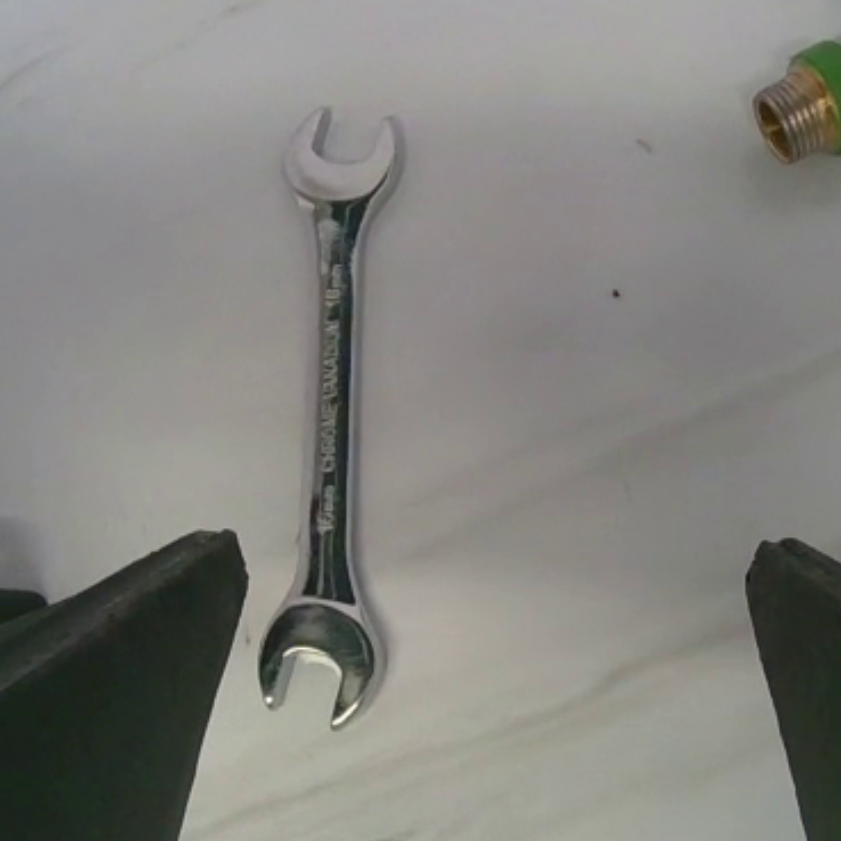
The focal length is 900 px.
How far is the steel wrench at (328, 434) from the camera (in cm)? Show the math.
Real size ≈ 13.9 cm
Opposite edges: (322, 661), (337, 162)
Size in the image = √((337 − 322)² + (661 − 162)²) = 499 px
Depth = focal length × real size / size in the image = 900 × 13.9 / 499 = 25.1 cm
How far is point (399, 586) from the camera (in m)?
0.232
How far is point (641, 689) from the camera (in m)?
0.216
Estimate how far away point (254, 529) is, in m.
0.244
